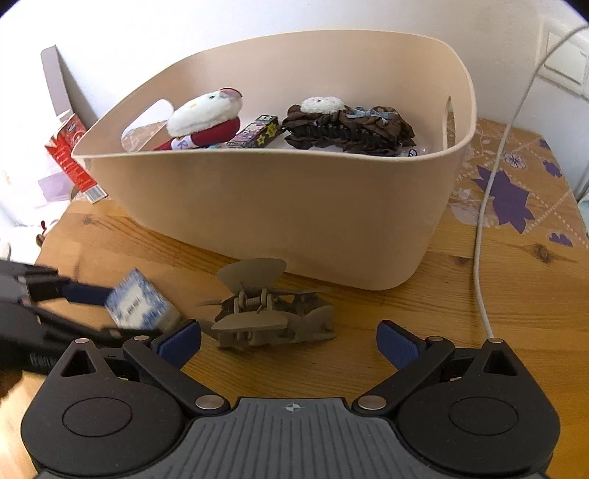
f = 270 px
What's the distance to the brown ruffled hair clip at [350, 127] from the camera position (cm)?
23.8

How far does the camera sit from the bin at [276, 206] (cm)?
11.9

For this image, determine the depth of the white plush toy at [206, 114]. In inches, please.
8.6

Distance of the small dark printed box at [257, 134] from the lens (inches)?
10.5

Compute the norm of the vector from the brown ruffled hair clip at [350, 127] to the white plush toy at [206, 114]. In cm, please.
13.6

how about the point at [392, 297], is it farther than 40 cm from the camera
no

